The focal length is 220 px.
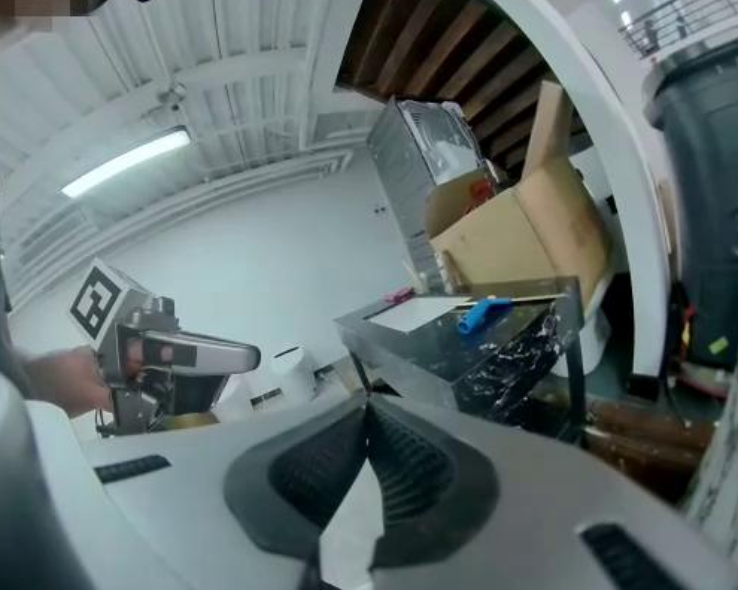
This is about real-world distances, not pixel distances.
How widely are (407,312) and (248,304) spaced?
2.28 m

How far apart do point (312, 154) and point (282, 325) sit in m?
2.15

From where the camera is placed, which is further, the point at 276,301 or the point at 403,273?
the point at 403,273

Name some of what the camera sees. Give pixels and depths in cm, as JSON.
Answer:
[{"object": "squeegee", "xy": [485, 309], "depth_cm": 49.0}]

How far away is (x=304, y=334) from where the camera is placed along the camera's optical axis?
2.69 meters

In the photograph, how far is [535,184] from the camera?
0.51m

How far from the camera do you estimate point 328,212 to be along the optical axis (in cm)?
286.6

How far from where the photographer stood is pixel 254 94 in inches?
56.64

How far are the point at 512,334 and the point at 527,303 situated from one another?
0.15 metres

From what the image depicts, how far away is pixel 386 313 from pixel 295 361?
1.64 metres

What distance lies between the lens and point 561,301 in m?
0.43

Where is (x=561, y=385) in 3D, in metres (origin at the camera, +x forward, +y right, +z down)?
(0.758, 0.821, 0.393)

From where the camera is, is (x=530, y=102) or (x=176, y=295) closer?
(x=530, y=102)

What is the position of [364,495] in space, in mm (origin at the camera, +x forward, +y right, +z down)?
(801, -18, 877)

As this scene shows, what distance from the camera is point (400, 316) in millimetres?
828

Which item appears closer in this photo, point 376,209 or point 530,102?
point 530,102

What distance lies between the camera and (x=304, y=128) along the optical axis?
1865mm

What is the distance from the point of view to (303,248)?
2.74m
